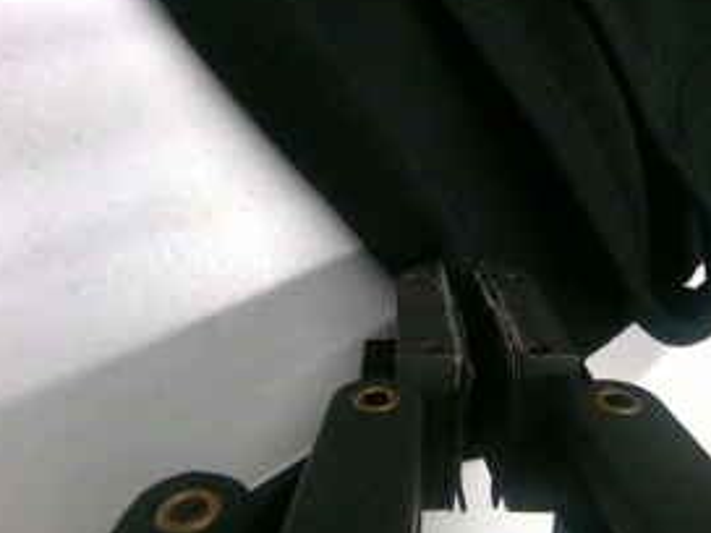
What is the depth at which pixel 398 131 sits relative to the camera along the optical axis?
0.10 metres

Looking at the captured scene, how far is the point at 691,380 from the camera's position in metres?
0.16

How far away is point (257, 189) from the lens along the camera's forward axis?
11.5cm

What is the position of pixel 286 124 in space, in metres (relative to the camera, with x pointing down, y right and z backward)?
(-0.024, -0.011, -0.096)

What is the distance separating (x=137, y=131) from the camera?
10.8 cm

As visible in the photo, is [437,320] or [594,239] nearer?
[437,320]

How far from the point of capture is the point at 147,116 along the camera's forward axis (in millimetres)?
109

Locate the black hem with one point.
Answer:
(696, 309)

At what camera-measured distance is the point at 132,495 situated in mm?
96

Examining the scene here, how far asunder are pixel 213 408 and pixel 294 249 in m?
0.03

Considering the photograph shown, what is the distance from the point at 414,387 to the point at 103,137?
0.235 ft

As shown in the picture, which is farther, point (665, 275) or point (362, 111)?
point (665, 275)

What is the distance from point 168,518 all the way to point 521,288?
0.196 feet

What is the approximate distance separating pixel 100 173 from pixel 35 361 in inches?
1.31

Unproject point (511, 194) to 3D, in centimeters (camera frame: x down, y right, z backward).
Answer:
(-1.5, 3.3, -11.8)

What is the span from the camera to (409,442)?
2.46 inches

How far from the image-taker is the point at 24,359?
94mm

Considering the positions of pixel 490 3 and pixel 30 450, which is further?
pixel 490 3
